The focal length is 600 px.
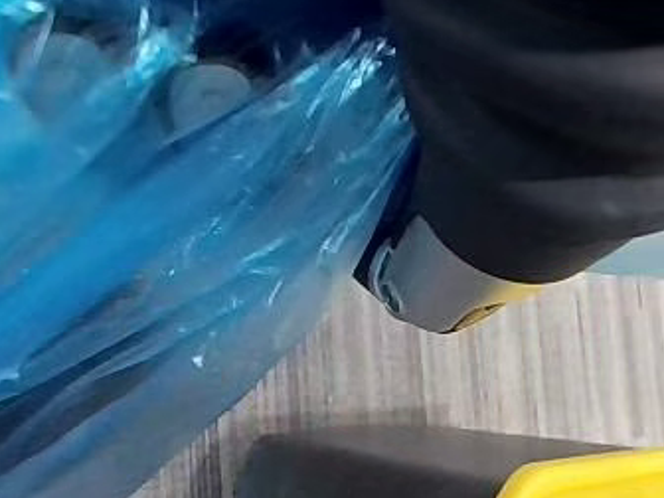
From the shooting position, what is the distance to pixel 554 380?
0.957 m

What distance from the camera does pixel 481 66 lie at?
59 millimetres

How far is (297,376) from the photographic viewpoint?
72.9 centimetres

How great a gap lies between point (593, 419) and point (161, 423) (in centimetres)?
103.4

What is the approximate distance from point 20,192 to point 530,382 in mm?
938

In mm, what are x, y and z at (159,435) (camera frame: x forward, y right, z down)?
(109, -30, 33)

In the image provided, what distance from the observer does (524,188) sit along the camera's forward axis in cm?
6.9

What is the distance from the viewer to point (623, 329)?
3.463 ft

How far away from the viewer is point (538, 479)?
1.070 feet

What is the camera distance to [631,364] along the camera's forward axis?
1057mm

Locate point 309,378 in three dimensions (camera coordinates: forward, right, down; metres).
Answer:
(0.736, -0.026, 0.156)

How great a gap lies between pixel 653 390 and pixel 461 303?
3.821 feet

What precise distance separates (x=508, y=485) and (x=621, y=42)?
320 mm

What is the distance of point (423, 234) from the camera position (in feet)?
0.279

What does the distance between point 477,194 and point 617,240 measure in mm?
18

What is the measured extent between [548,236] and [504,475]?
314 mm

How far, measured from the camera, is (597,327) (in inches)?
40.15

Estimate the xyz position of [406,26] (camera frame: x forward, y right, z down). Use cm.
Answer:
(6.3, 0.8, -2.4)
